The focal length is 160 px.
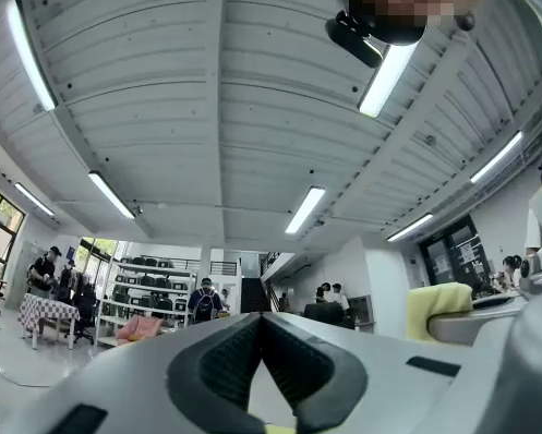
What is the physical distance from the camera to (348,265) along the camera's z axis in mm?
3966

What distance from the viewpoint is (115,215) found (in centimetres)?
272.5

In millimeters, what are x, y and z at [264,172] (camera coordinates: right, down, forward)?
(-86, -612, 2259)

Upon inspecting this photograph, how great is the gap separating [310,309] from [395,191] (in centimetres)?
262.4

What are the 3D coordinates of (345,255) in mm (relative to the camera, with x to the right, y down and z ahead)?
(1980, 998, 4138)

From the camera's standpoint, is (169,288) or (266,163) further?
(169,288)

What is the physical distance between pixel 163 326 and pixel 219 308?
1.511 m

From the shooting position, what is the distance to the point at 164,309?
8.128 ft

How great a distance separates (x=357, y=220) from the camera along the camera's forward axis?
3334 mm

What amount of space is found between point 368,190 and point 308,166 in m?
1.221

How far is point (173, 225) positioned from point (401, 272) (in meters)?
5.693

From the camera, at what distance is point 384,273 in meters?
3.406

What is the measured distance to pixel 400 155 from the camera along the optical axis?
1.956 m

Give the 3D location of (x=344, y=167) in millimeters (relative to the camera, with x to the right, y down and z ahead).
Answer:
(1009, -695, 2185)

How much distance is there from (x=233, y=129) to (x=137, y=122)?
110.7 cm

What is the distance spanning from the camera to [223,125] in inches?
64.35

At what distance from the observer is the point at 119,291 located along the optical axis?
7.999ft

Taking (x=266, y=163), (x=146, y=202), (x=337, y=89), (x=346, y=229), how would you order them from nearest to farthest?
(x=337, y=89) < (x=266, y=163) < (x=146, y=202) < (x=346, y=229)

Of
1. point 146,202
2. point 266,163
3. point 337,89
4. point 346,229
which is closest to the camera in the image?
point 337,89

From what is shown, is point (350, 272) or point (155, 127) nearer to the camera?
point (155, 127)

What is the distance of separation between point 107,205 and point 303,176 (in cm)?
373.3

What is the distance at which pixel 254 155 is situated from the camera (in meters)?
1.997

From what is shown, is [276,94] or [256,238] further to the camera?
[256,238]
